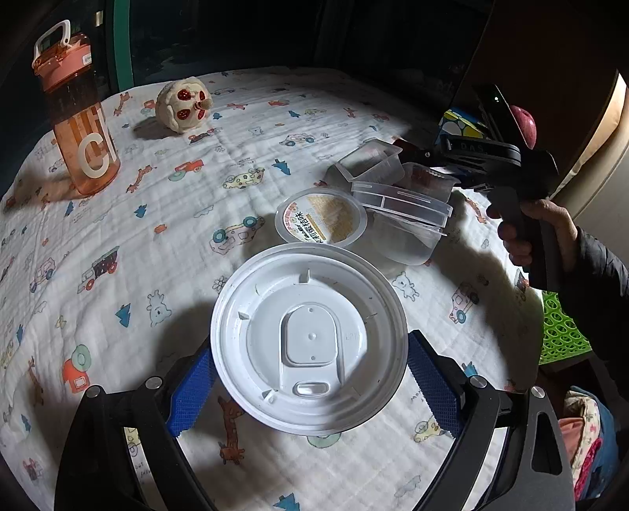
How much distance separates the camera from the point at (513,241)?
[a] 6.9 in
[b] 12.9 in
a
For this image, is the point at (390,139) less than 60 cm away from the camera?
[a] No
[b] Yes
b
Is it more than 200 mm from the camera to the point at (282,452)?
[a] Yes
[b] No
b
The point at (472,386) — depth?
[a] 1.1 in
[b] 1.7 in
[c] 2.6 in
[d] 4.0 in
c
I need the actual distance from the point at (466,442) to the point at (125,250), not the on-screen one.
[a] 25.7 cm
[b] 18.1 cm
a
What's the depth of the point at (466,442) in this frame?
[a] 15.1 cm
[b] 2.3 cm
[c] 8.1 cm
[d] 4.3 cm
d
